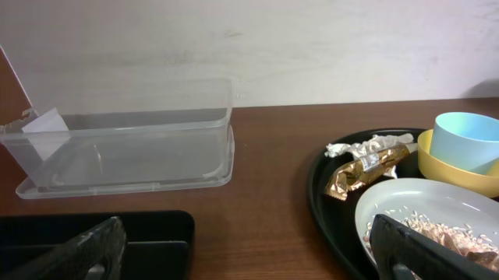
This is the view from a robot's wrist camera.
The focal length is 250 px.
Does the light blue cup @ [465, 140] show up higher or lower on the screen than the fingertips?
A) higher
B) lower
A) higher
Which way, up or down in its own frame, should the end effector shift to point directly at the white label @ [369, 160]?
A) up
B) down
B) down
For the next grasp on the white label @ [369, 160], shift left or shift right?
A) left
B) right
B) right
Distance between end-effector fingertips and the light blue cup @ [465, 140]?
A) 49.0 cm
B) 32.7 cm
B) 32.7 cm
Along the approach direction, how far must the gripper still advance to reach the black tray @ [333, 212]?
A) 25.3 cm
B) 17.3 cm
B) 17.3 cm
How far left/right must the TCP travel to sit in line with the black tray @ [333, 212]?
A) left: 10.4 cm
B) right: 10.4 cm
B) right: 10.4 cm
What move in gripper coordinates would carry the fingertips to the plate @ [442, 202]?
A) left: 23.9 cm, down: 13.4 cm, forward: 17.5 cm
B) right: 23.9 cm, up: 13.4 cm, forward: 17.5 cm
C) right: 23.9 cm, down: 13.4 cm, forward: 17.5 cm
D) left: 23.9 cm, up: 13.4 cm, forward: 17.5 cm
C) right: 23.9 cm, down: 13.4 cm, forward: 17.5 cm
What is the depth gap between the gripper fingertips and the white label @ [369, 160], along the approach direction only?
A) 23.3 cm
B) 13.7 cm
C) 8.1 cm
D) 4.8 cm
A) 23.3 cm
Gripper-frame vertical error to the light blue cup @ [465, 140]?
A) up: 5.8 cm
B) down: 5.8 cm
B) down: 5.8 cm
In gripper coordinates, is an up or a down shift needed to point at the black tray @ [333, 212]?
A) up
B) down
B) down
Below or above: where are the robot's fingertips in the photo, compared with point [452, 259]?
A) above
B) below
A) above
